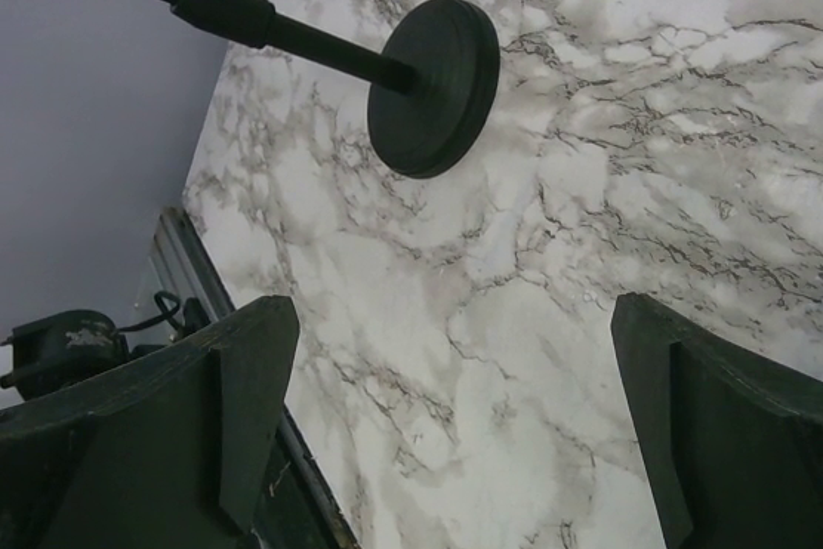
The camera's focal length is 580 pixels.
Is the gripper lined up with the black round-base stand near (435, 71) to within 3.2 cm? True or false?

false

